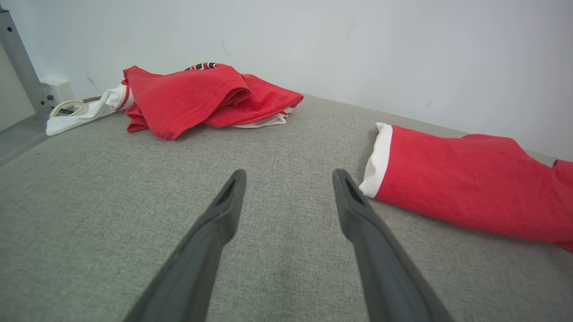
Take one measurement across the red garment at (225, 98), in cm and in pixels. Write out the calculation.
Real size: about 19.6 cm
Opposite edges: (134, 103), (301, 95)
Size in the image = sqrt((301 - 134)^2 + (103 - 95)^2) = 167 px
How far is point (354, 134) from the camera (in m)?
0.30
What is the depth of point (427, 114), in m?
0.58
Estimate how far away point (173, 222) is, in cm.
16.9
